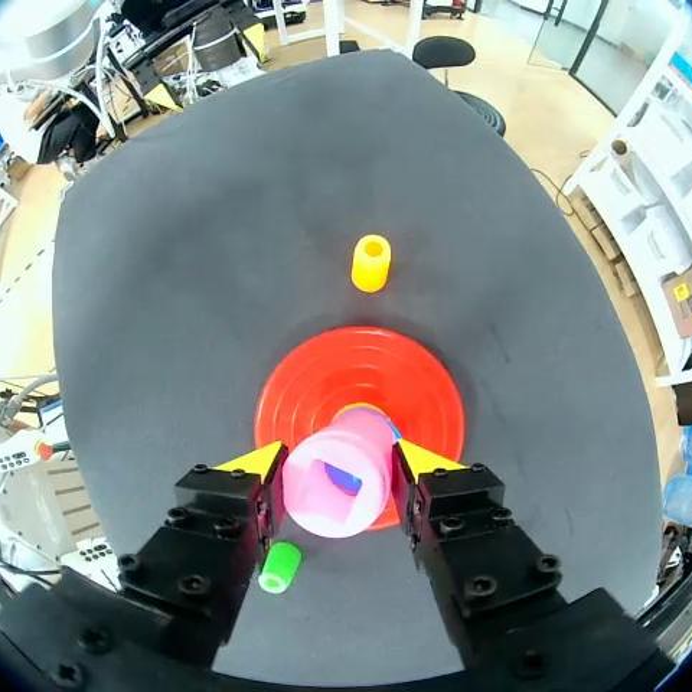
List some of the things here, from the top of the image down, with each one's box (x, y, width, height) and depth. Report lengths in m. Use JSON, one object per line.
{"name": "cardboard box", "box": [568, 190, 35, 39], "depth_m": 1.076}
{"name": "yellow cylinder", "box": [352, 235, 40, 58], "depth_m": 0.220}
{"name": "red plate", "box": [255, 327, 209, 133], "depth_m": 0.231}
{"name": "green cylinder", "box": [258, 542, 43, 52], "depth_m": 0.197}

